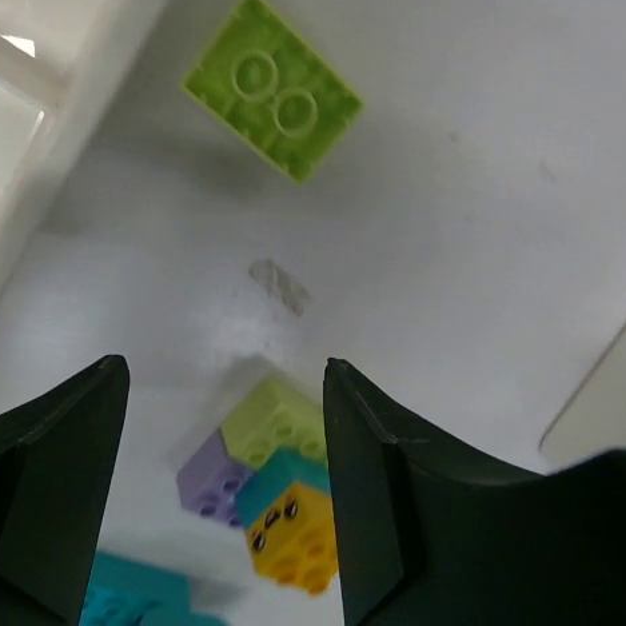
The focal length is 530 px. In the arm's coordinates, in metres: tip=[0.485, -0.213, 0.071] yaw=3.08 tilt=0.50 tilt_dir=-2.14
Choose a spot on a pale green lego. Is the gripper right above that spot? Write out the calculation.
Pale green lego: pixel (272, 102)
Spot straight below the gripper: (186, 295)
Error right in the image ≈ 0.023 m
Error up in the image ≈ 0.069 m
Image right, in the arm's axes = (cos(yaw), sin(yaw)) = (cos(3.08), sin(3.08)) = (-0.998, 0.062)
Image up, in the arm's axes = (-sin(yaw), cos(yaw)) = (-0.062, -0.998)
Move = error right * image right + error up * image up = 0.023 * (-0.998, 0.062) + 0.069 * (-0.062, -0.998) = (-0.027, -0.067) m
Goal = tip + move = (0.485, -0.213) + (-0.027, -0.067) = (0.458, -0.280) m
Distance to move = sqrt((-0.027)^2 + (-0.067)^2) = 0.072 m
Lined up (within 0.02 m)? 0.072 >= 0.02, so no
